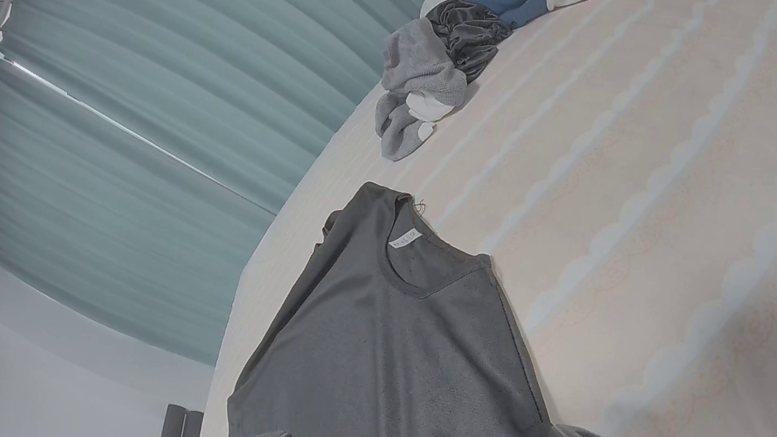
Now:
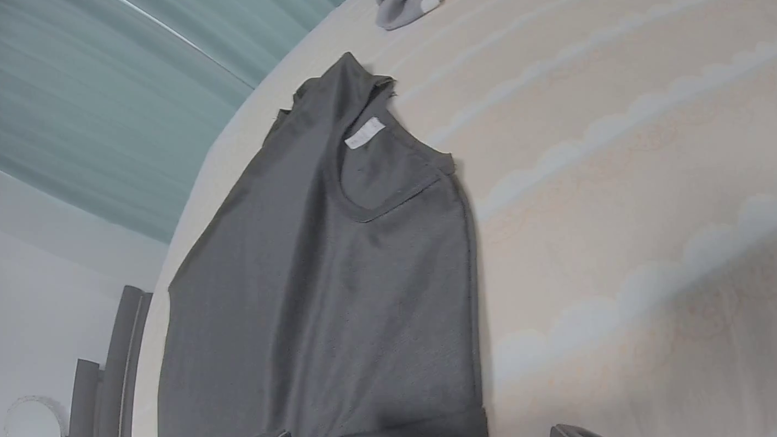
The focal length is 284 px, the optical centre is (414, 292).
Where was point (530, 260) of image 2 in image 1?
[572, 338]
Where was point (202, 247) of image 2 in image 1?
[258, 366]
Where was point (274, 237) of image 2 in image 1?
[337, 353]
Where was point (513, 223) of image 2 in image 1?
[550, 310]
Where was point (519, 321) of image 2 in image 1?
[575, 387]
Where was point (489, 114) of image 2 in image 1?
[505, 220]
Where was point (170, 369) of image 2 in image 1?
out of view
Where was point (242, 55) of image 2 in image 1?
[258, 181]
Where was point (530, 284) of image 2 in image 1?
[576, 356]
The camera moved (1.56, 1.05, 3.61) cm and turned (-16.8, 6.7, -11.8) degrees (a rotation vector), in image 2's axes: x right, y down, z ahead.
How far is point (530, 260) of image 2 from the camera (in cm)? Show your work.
In image 1: (572, 338)
Lens distortion: too large to triangulate
Estimated depth ~ 11.9 cm
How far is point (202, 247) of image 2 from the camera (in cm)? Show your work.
In image 1: (258, 366)
Lens distortion: too large to triangulate
Estimated depth ~ 44.6 cm
